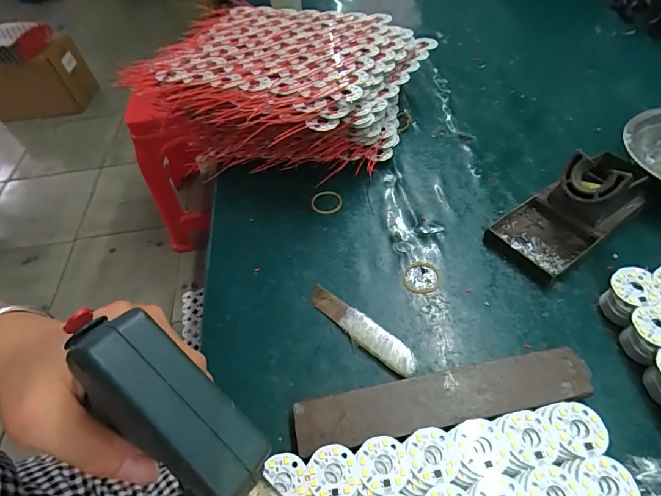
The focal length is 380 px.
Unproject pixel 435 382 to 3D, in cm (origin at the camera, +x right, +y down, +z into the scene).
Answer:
(7.3, 9.3, 26.4)

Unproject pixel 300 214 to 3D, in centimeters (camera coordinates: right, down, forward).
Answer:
(-3.1, -3.4, 38.8)

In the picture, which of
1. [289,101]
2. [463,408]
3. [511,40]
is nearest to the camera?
[463,408]

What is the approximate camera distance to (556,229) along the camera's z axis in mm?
347

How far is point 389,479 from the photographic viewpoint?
0.747 feet

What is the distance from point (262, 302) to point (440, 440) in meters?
0.172

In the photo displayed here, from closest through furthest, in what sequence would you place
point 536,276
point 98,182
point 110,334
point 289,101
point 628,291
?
point 110,334
point 628,291
point 536,276
point 289,101
point 98,182

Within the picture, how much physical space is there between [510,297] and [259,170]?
0.910ft

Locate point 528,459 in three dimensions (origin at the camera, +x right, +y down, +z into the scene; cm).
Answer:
(11.9, 12.7, 23.0)

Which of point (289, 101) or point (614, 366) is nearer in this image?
point (614, 366)

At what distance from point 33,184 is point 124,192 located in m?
0.409

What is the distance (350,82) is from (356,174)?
0.089 metres

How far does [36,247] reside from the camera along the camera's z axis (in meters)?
1.270

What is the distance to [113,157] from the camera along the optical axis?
1517mm

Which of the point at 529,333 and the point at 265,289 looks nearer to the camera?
the point at 529,333

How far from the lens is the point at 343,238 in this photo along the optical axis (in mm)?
363

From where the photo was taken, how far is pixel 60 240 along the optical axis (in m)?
1.276

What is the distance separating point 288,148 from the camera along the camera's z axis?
15.76 inches

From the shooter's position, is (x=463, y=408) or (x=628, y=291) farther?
(x=628, y=291)

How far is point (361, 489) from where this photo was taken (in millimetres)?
227

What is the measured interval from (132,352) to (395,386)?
0.179m

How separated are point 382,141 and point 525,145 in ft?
0.523

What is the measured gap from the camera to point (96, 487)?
0.323 metres
